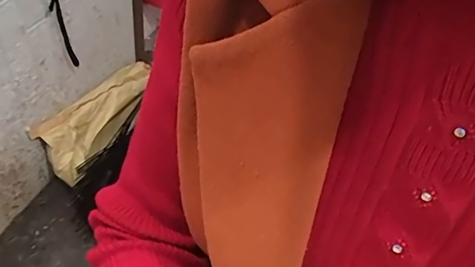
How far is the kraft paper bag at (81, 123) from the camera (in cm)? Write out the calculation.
Edge pixels: (31, 139), (143, 62)
Actual span ≈ 39.9 cm
Span in the image = √((143 - 31)² + (139 - 62)²) = 136 px
Focal length ≈ 430 px
Depth = focal length · actual span / span in the image = 430 · 39.9 / 136 = 126.2 cm
